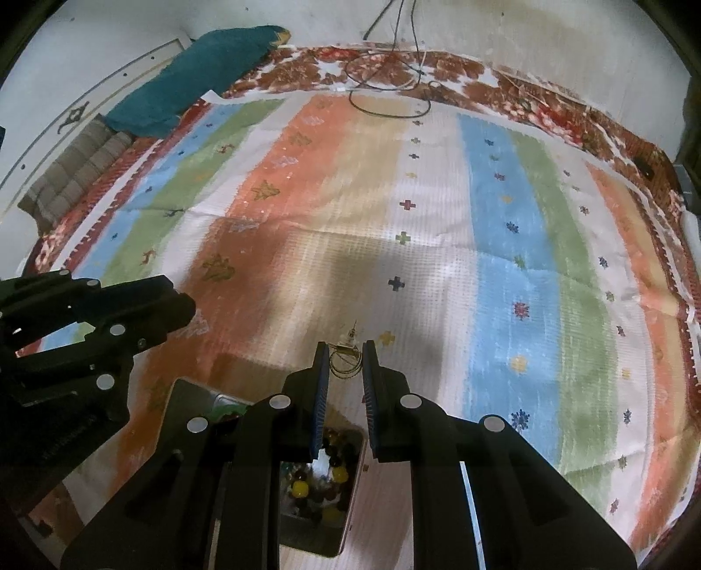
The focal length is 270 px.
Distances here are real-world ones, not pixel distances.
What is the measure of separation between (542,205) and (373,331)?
32.5 centimetres

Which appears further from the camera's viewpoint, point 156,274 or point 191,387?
point 156,274

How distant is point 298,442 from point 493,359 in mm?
212

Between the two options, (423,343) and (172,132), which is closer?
(423,343)

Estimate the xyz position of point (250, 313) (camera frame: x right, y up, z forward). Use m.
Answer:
(-0.096, -0.025, 0.247)

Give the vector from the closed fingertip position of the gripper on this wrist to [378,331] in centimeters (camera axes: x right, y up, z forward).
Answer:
(2.5, -0.3, 10.9)

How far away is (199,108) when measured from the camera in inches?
19.75

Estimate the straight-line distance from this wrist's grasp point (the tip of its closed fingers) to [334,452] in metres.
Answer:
0.096

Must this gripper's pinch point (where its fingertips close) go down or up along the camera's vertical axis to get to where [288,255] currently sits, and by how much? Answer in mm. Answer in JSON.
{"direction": "up", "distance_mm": 70}

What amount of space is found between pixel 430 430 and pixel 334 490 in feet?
0.517

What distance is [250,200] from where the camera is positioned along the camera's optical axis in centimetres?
32.6

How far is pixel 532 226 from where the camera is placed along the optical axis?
0.294m

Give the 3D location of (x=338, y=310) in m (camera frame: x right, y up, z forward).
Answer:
(-0.010, -0.021, 0.251)

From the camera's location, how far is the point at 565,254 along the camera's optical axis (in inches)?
10.71

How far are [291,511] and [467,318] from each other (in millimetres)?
232

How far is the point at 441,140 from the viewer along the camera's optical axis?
0.391 m

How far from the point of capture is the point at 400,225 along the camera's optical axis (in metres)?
0.296

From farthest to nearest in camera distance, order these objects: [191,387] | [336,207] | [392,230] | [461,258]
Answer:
[336,207]
[392,230]
[461,258]
[191,387]

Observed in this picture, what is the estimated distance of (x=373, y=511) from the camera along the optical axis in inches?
6.19

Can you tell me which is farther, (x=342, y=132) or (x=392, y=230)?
(x=342, y=132)

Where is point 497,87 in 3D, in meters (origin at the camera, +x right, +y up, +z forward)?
(0.406, 0.549, 0.504)

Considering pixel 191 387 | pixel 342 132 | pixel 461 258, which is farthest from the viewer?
pixel 342 132

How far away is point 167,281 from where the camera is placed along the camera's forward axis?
124 mm

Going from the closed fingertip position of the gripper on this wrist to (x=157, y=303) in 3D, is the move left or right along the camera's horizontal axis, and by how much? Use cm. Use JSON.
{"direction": "left", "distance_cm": 8.7}

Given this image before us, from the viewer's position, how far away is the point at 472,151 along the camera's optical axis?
378 millimetres

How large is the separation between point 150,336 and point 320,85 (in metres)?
0.683

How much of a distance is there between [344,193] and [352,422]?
26.2 cm
